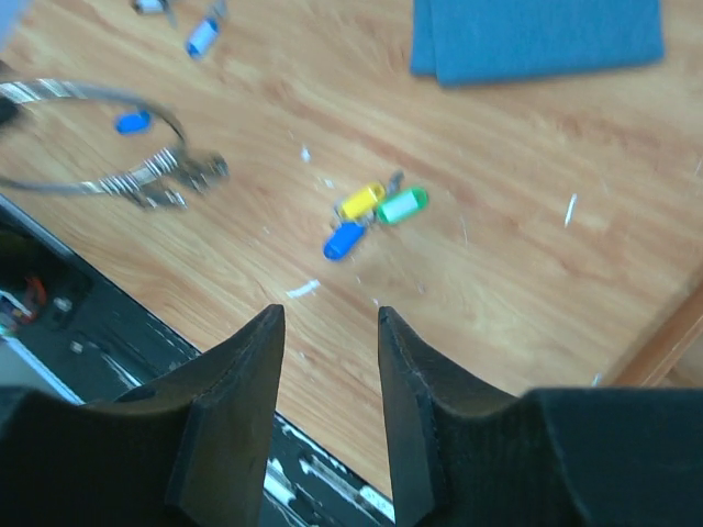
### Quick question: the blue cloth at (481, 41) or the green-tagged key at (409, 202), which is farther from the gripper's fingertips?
The blue cloth

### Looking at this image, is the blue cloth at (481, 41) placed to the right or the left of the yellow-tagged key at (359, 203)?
Right

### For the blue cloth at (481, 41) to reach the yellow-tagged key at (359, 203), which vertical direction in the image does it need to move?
Down

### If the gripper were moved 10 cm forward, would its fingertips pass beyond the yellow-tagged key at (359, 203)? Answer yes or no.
No

